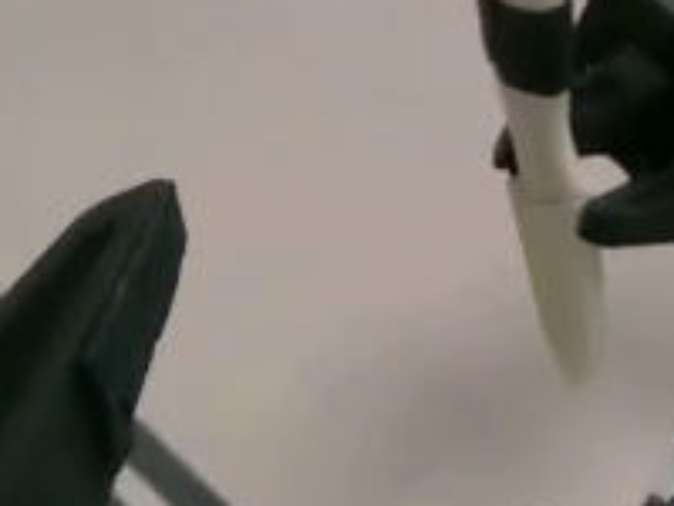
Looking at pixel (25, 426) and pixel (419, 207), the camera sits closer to pixel (25, 426).
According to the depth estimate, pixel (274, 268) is 662 millimeters from the camera.
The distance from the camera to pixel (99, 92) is 777 millimeters.
